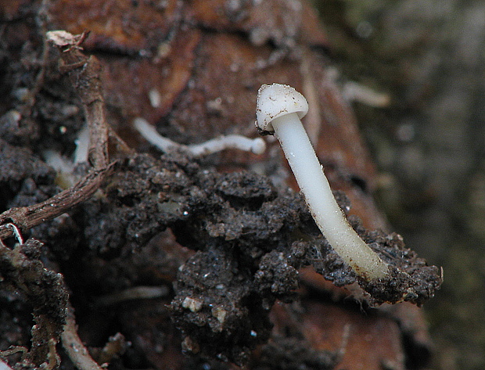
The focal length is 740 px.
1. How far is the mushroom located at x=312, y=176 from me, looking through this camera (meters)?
0.071 meters.
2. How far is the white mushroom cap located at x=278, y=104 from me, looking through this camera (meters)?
0.070 meters.
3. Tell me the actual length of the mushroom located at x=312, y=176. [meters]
0.021 meters.
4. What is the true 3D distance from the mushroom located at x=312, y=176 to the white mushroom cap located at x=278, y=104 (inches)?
0.3 inches.
